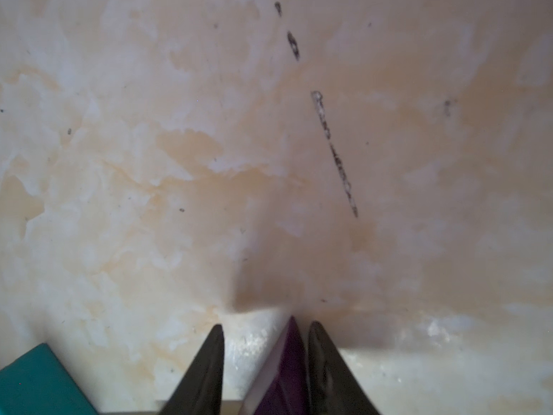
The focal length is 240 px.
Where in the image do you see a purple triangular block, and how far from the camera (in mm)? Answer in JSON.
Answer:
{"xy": [286, 372], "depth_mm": 81}

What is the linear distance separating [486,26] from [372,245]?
0.07m

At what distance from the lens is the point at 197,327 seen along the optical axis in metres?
0.11

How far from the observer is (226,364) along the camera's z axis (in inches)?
4.45

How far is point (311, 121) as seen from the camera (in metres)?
0.09

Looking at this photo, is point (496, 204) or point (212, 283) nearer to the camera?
point (496, 204)

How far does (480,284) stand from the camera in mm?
84

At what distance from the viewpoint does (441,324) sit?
0.292ft

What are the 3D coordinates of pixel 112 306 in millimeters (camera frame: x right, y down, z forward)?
(-88, 49, 122)

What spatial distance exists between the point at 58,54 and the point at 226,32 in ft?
0.27

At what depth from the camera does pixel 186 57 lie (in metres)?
0.09

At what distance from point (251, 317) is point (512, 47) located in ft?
0.39

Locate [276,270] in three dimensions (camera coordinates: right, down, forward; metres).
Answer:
(0.000, 0.024, 0.098)

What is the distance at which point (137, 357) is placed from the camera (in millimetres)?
125

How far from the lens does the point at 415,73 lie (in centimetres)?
7.6

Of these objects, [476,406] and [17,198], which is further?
[17,198]

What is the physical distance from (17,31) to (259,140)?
0.411ft
